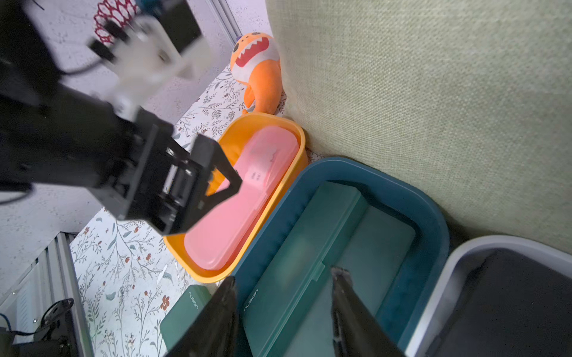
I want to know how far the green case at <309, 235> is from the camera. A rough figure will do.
240 millimetres
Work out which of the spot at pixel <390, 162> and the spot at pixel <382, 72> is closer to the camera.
the spot at pixel <382, 72>
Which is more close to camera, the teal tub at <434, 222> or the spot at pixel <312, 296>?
the teal tub at <434, 222>
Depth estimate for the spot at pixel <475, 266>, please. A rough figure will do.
176 millimetres
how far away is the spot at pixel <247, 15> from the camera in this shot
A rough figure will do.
593 millimetres
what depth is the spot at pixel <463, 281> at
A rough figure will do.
175 millimetres
